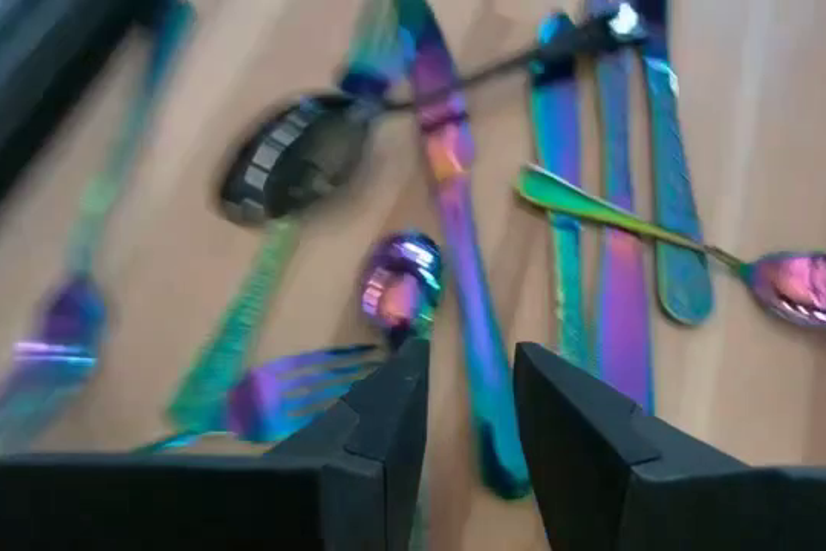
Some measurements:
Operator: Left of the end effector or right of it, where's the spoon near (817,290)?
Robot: Right.
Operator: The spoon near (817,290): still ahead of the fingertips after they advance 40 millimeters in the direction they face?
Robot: Yep.
